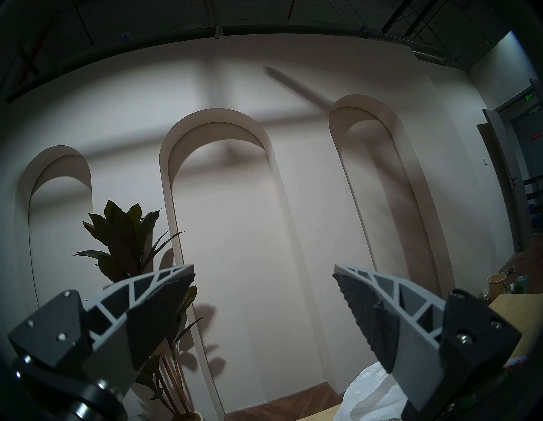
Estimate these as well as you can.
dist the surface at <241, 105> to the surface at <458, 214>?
2.15 m
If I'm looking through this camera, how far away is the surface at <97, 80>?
1.40 m
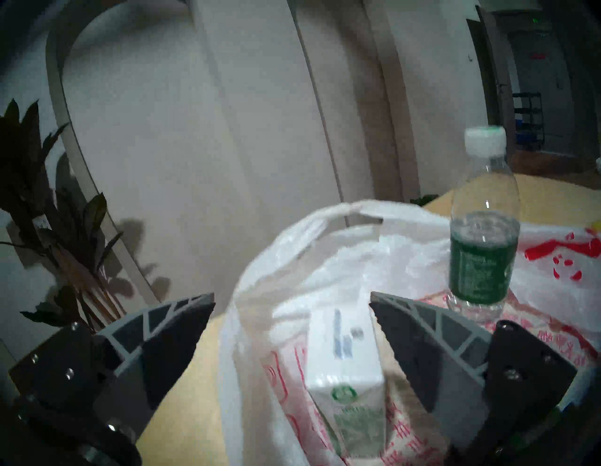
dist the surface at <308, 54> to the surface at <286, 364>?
1.74 m
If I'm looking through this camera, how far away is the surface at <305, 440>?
0.15 m
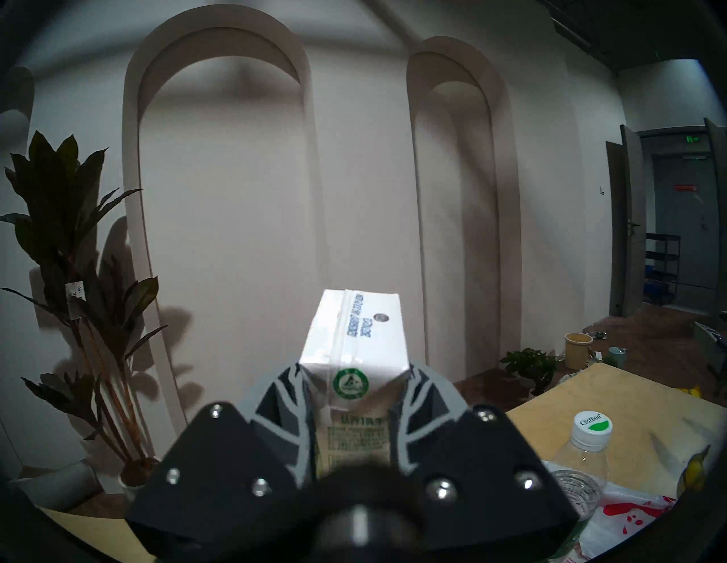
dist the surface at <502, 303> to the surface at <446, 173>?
1.01 m
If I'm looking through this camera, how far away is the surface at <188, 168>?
1.17 m
